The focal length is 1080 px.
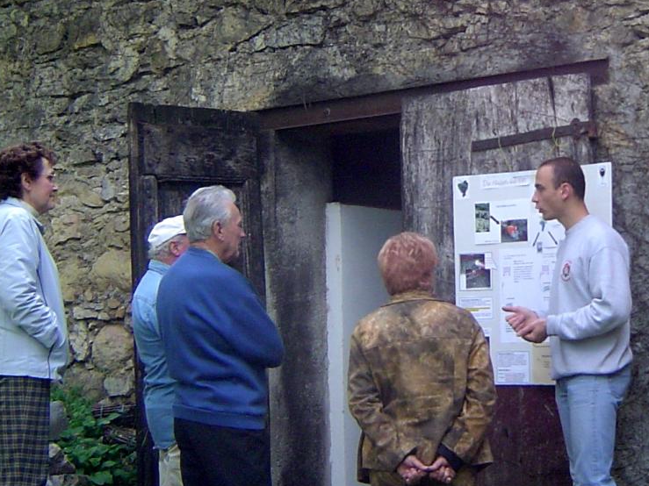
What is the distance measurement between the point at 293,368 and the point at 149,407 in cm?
161

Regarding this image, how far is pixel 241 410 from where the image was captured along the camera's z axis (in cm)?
367

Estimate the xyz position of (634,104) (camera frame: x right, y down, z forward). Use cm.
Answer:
(133, -59, 465)

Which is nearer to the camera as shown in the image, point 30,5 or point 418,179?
point 418,179

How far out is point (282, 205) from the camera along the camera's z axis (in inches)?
230

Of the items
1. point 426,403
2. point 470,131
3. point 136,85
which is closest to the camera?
point 426,403

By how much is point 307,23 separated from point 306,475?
2.46 metres

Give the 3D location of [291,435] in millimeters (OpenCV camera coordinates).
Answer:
(-182, 1050, 5871)

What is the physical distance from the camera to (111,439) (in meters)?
5.98

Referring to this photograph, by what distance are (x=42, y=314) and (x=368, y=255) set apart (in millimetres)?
2670

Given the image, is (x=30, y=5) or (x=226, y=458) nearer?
(x=226, y=458)

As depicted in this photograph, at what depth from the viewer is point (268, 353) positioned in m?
3.72

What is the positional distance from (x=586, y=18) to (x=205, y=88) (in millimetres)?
2205

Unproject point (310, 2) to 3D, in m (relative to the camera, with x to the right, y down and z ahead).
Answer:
(-0.07, -1.26, 5.62)

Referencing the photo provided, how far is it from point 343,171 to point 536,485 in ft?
7.71

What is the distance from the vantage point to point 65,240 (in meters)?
6.50

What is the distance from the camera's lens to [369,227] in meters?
6.40

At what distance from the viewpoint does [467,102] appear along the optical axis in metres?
4.99

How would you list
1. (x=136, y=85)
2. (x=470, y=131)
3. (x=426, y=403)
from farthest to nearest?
(x=136, y=85)
(x=470, y=131)
(x=426, y=403)

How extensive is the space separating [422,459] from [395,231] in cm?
340

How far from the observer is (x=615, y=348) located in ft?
13.4

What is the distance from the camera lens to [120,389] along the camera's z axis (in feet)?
20.6

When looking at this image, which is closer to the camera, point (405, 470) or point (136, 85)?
point (405, 470)
